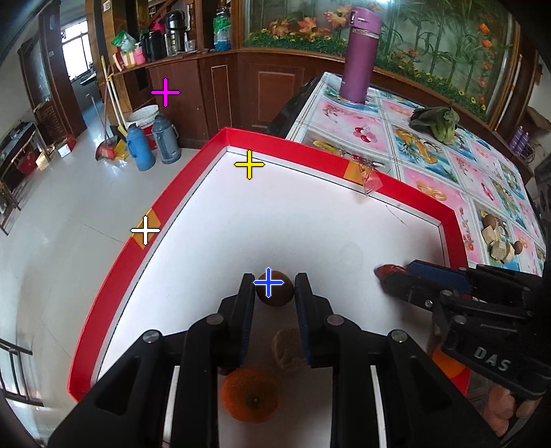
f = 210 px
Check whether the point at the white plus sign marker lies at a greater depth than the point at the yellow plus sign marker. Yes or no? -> No
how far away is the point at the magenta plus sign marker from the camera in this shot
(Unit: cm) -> 108.7 cm
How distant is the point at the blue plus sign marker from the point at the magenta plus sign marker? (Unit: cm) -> 153.7 cm
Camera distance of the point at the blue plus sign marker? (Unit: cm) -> 12.0 cm
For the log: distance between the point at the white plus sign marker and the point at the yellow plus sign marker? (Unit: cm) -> 11.7 cm
